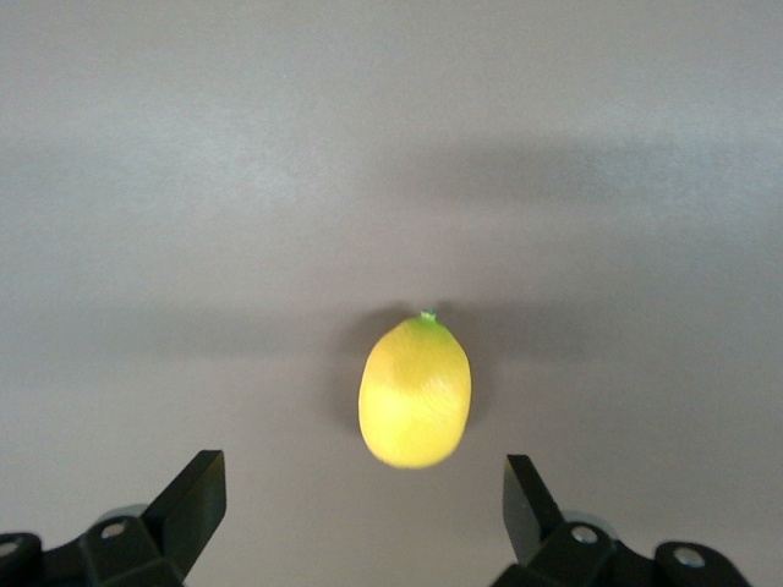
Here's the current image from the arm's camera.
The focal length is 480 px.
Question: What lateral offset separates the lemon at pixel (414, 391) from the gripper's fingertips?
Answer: 2.0 cm to the right.

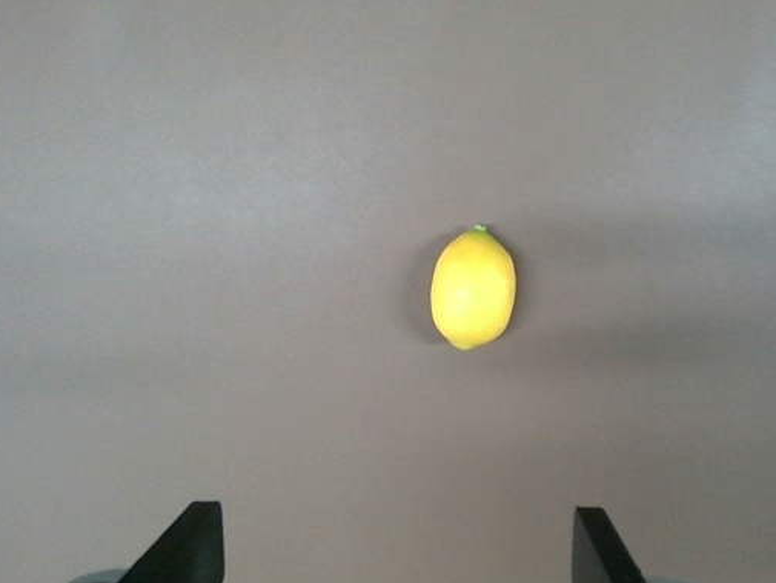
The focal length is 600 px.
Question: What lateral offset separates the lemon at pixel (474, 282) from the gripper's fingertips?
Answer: 3.7 cm to the right.

